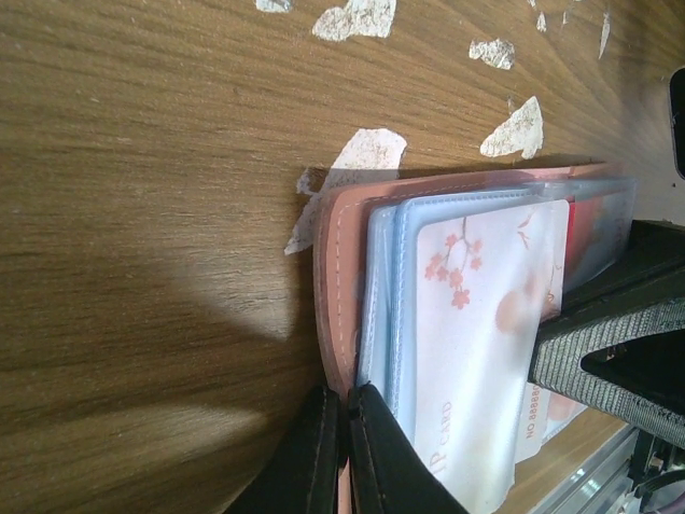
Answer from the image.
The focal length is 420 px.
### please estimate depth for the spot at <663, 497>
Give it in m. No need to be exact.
0.39 m.

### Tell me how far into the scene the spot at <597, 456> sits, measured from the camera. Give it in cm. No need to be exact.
27 cm.

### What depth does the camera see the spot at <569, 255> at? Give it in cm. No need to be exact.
14 cm.

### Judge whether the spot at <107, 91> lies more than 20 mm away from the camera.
Yes.

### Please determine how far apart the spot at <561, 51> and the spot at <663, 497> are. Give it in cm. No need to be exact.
45 cm.

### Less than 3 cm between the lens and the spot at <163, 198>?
No.

